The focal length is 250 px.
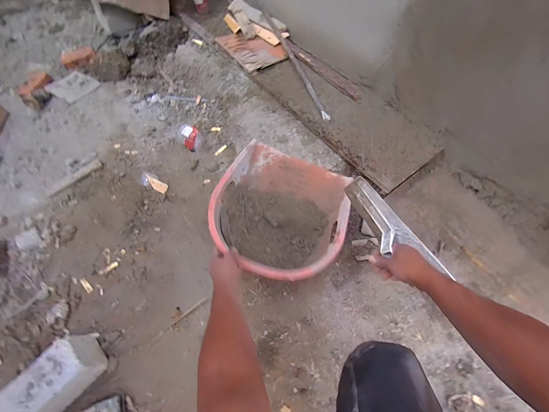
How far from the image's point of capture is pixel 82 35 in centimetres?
142.8

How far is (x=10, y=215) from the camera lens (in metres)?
0.898

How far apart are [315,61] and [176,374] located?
1232mm

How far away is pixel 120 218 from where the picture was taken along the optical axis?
0.887 m

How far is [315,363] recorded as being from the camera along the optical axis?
669mm

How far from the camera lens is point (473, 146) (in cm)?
80.5

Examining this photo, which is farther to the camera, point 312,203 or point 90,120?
point 90,120

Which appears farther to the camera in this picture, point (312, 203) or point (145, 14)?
point (145, 14)

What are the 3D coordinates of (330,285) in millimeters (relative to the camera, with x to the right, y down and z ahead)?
(173, 247, 767)

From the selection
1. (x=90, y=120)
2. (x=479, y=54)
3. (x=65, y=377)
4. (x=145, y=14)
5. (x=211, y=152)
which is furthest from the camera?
(x=145, y=14)

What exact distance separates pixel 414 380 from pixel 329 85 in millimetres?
990

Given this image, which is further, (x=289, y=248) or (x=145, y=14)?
(x=145, y=14)

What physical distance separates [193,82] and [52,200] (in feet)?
2.572

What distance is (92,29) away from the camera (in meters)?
1.458

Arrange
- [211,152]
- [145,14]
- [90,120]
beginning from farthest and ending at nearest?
[145,14], [90,120], [211,152]

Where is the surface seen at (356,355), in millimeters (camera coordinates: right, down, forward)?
(147, 267, 443)

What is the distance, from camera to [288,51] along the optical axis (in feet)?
3.545

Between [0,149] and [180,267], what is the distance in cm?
101.1

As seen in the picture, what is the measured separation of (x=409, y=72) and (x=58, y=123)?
4.891ft

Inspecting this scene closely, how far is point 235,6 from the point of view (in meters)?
1.273

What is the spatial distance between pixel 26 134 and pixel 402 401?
63.81 inches

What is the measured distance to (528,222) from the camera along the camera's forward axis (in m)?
0.782

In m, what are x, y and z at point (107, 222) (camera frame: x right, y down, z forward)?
(-0.598, 0.057, 0.886)
